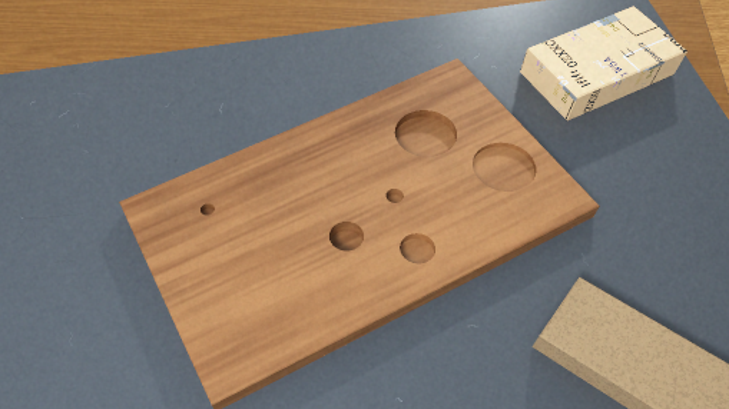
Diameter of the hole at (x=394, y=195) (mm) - 9 millimeters
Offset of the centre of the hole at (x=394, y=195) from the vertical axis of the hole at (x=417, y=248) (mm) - 31 millimeters
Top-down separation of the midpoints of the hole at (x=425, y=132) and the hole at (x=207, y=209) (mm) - 119 millimeters
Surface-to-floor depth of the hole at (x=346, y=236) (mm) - 8 millimeters
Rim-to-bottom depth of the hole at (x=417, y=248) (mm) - 5 millimeters
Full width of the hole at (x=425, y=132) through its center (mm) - 32 millimeters
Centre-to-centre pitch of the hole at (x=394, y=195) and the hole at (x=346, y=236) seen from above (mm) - 33 millimeters
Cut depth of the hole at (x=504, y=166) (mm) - 3 millimeters
